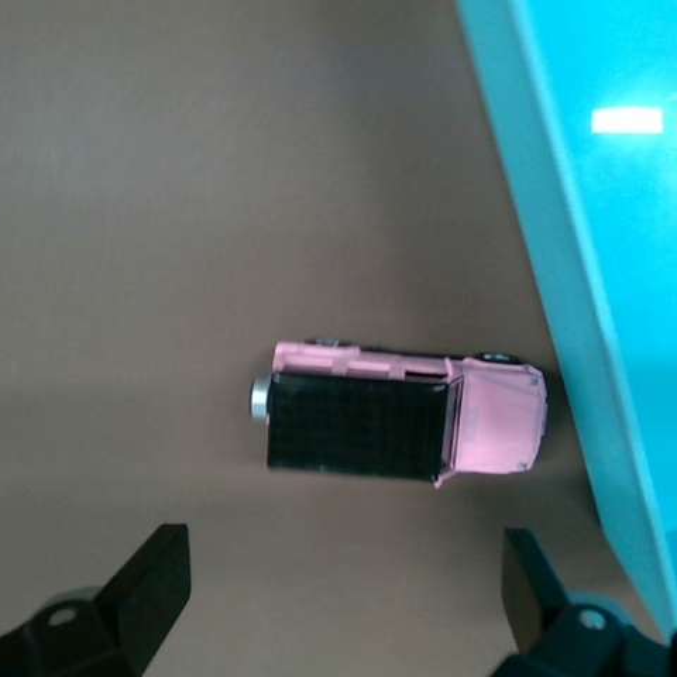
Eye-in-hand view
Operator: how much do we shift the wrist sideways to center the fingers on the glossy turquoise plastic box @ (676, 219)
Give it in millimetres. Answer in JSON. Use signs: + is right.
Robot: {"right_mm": 147}
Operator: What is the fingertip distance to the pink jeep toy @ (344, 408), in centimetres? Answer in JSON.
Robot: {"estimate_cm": 7.0}
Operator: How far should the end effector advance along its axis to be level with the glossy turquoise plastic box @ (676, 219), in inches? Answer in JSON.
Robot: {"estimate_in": 4.0}
